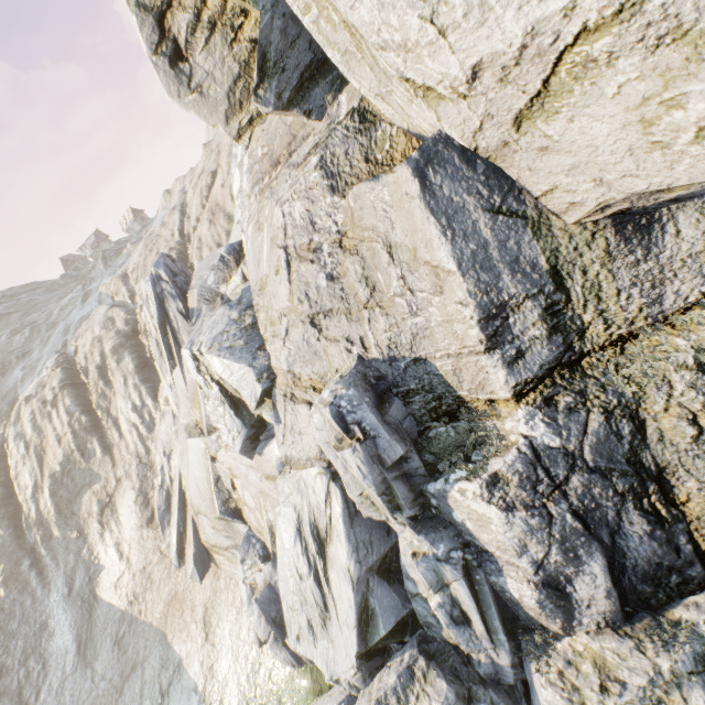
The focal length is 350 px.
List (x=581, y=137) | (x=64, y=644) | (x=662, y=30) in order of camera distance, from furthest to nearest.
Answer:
1. (x=64, y=644)
2. (x=581, y=137)
3. (x=662, y=30)

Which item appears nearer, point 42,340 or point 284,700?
point 284,700

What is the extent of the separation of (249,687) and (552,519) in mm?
14938

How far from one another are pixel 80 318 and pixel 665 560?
52694 mm

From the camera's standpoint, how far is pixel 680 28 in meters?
3.60

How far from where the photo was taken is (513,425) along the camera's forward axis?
730 centimetres

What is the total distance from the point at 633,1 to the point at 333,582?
12.8m

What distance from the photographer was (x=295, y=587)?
11266 millimetres

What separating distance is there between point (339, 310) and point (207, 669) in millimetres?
17957

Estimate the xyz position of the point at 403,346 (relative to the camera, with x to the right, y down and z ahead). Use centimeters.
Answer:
(129, -15, 886)

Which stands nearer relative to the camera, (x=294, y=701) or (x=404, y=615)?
(x=404, y=615)

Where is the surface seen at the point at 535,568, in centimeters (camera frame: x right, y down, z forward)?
(388, 458, 746)

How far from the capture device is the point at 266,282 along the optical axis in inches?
479

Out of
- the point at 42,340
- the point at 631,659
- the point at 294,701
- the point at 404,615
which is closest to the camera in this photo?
the point at 631,659

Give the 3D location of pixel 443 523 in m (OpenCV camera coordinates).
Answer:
(2.30, 4.33, 8.91)

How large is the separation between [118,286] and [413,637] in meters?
45.8

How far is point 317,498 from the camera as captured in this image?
37.4ft

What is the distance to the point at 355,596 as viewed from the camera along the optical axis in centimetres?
934

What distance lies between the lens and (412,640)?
364 inches

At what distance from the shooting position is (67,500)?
2692 centimetres

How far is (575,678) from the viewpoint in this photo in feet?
22.8

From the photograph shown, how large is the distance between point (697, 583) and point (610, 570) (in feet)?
4.66

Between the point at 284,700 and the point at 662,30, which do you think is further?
the point at 284,700
